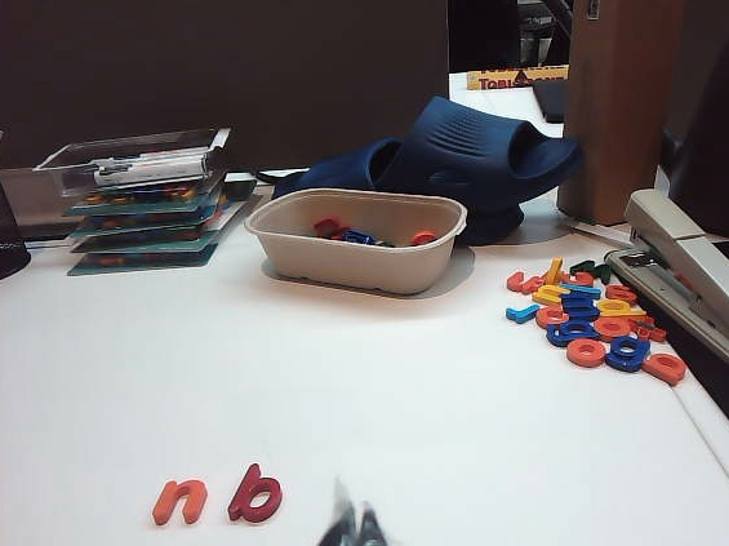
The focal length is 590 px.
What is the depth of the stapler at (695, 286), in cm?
38.4
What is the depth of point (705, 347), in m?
0.381
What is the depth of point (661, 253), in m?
0.430
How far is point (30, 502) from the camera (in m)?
0.306
